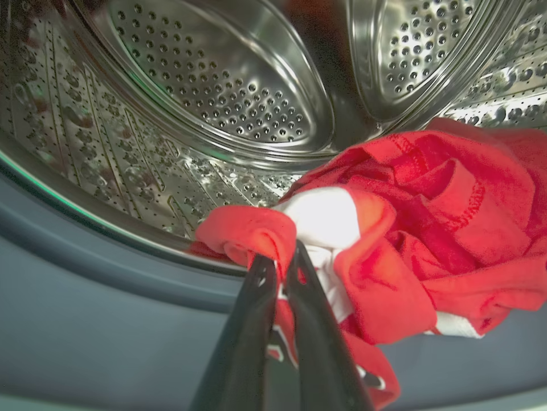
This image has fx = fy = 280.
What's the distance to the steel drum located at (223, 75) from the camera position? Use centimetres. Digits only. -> 37
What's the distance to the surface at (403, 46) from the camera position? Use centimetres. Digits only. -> 33
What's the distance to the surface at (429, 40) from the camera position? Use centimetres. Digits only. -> 32
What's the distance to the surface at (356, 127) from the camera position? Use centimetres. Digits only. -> 40
